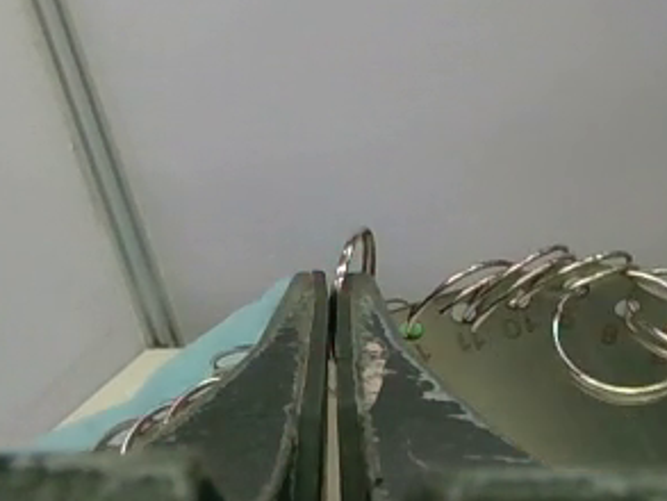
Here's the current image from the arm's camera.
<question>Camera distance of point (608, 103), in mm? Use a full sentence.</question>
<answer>In this image, the depth of point (608, 103) is roughly 716mm.</answer>
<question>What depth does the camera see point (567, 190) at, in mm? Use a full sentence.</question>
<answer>Relative to the camera, point (567, 190) sits at a depth of 763mm.</answer>
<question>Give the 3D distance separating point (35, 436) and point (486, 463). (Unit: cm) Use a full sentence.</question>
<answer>The vector from point (35, 436) to point (486, 463) has a length of 84.9cm.</answer>
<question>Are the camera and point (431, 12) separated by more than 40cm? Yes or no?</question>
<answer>Yes.</answer>
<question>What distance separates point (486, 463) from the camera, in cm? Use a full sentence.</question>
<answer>Point (486, 463) has a depth from the camera of 7.5cm.</answer>
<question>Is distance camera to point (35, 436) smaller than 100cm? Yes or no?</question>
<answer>Yes.</answer>
